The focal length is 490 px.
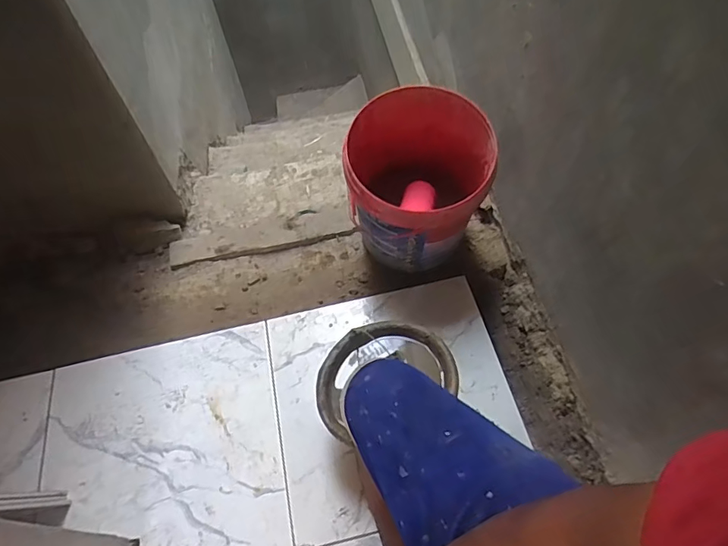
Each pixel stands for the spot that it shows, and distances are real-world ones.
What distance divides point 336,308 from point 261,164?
778 millimetres

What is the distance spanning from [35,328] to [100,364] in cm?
22.9

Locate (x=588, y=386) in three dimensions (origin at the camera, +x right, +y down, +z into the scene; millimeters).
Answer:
(419, 212, 908)

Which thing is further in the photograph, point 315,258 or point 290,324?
point 315,258

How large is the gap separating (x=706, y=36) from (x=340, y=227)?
0.928 metres

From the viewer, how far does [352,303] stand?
1.184 metres

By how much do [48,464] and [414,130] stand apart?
3.545 ft

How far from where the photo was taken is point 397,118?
3.637 ft

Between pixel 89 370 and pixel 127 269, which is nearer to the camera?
pixel 89 370

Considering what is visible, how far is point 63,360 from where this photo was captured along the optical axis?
118.0 centimetres

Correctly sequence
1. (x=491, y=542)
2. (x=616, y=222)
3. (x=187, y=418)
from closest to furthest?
(x=491, y=542) → (x=616, y=222) → (x=187, y=418)

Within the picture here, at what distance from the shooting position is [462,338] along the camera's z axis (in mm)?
1121

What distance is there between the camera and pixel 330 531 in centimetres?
92.3

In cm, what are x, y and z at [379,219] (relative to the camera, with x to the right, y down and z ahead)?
(3.1, -10.6, 96.1)

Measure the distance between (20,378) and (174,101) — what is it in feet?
2.750

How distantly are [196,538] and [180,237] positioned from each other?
0.754 m

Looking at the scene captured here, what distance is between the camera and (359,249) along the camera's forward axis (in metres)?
1.298

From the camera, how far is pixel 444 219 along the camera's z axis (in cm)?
92.5

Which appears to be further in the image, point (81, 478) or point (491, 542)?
point (81, 478)

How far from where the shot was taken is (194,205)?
55.56 inches

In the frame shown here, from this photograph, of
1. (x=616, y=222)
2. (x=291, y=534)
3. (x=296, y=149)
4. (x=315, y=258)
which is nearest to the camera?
(x=616, y=222)

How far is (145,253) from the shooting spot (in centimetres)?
135.6

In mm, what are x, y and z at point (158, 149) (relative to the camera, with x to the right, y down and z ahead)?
(-515, -310, 1214)
